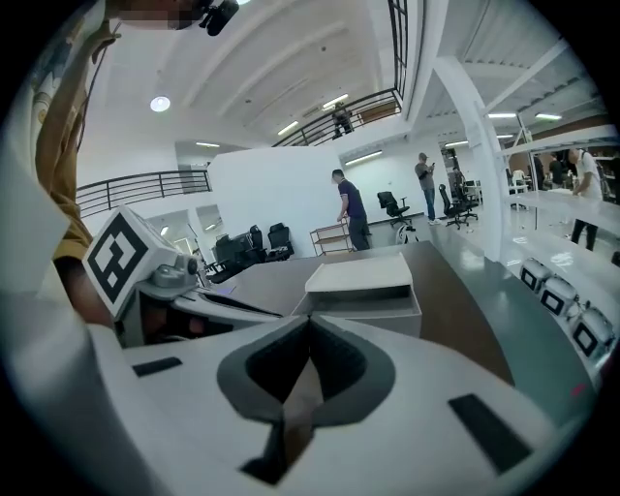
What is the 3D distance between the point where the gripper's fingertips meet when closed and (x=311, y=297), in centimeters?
28.9

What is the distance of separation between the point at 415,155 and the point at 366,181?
78.11 inches

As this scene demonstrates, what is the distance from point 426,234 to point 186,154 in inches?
372.36

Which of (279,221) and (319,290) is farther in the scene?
(279,221)

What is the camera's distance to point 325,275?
16.10 inches

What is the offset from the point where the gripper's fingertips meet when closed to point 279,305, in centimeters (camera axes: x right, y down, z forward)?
(-10.1, 15.7, 37.0)

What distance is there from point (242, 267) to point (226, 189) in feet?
8.85

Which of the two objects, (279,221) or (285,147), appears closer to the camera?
(285,147)

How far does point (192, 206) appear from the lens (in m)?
3.75

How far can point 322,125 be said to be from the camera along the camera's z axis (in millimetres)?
3851

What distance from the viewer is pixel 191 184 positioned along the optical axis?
409.7 cm

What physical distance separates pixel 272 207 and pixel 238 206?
4.251 feet

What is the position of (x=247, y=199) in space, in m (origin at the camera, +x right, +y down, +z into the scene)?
(-1.719, -1.248, 3.696)

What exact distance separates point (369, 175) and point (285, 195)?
136.16 inches

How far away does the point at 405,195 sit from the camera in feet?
14.79

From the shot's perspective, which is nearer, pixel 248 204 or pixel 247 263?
pixel 247 263

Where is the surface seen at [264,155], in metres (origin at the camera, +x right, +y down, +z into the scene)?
(-1.080, -2.112, 3.052)

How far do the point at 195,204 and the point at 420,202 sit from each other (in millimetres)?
7530

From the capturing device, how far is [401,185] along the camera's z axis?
4.46 meters

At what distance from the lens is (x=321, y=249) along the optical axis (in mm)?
3220

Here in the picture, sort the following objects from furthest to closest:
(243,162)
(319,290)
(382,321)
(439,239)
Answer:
1. (243,162)
2. (439,239)
3. (319,290)
4. (382,321)

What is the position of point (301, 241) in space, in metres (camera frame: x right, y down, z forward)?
(-0.210, -0.076, 3.382)

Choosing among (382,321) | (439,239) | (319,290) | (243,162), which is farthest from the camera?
(243,162)

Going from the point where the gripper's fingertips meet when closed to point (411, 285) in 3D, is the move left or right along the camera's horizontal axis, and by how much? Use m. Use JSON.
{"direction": "right", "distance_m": 0.210}

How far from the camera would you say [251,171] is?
11.036 feet

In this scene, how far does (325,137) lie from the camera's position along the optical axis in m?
4.22

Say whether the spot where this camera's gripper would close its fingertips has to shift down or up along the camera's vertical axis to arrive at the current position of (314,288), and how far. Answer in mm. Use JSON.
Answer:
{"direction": "down", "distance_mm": 57}
